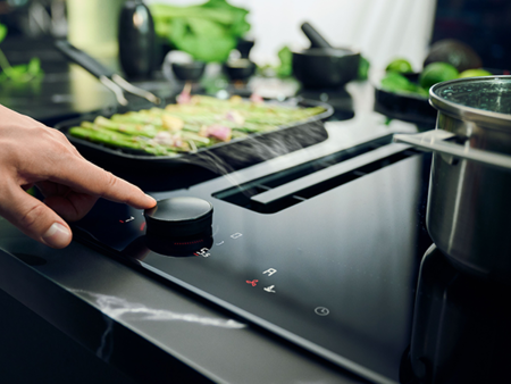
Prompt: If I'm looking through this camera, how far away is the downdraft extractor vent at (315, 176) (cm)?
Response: 78.3 cm.

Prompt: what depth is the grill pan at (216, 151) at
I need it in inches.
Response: 32.1 in.

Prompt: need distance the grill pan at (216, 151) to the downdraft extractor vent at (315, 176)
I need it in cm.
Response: 12.2 cm.

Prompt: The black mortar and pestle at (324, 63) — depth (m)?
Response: 1.242 m.

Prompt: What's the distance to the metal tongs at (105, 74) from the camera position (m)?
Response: 1.160 m.

